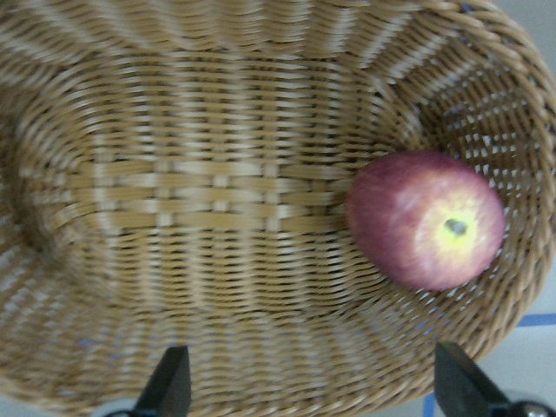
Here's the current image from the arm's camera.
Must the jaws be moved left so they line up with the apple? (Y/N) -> N
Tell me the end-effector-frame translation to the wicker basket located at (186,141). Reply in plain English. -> Using the gripper's own axes, the move from the fingertips to the wicker basket located at (186,141) is 6.9 cm left, 9.0 cm up and 9.2 cm forward.
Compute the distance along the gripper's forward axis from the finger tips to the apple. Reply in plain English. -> Depth-wise, along the approach, the apple lies in front of the fingers by 4.7 cm.
